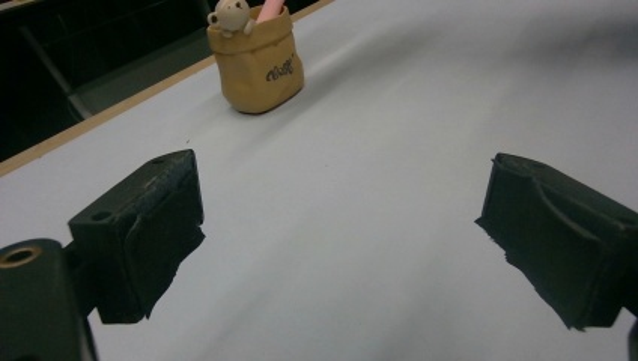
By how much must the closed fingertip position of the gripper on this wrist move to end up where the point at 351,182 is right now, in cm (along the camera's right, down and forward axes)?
(1.2, -0.1, 11.0)

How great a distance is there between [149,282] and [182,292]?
120 mm

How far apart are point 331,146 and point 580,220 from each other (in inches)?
7.77

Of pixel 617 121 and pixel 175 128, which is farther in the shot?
pixel 175 128

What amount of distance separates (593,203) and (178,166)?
0.096m

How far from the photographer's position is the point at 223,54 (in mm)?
286

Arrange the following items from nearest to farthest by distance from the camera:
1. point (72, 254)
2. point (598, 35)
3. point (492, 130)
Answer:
point (72, 254) → point (492, 130) → point (598, 35)

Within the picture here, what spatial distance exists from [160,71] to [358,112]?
1667mm

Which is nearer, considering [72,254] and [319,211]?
[72,254]

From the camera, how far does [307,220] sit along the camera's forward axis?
203mm

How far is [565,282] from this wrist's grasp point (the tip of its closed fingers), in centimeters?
6.3

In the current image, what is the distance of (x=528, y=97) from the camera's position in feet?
0.849

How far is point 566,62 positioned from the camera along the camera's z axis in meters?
0.289

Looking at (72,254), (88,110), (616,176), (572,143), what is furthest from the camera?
(88,110)

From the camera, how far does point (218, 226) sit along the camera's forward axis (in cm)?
21.4

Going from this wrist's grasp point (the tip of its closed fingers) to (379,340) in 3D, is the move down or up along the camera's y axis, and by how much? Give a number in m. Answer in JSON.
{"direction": "down", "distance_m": 0.068}

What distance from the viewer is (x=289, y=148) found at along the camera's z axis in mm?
266

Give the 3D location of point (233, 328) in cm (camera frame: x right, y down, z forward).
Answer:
(-4.2, 7.2, 15.9)

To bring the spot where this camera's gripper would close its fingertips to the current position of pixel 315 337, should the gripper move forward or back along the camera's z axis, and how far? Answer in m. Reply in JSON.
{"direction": "forward", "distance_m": 0.037}

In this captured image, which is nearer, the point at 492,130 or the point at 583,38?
the point at 492,130

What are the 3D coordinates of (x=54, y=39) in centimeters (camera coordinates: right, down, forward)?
(-107.1, -57.1, 131.4)

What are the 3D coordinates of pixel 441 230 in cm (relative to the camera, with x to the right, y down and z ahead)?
(6.7, 2.8, 17.9)

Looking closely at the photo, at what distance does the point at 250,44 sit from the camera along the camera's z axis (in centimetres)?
27.6

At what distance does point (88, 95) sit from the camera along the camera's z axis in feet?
4.726

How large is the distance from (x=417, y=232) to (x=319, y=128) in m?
0.134

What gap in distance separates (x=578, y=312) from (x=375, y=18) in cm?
48.5

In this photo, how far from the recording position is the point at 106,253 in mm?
65
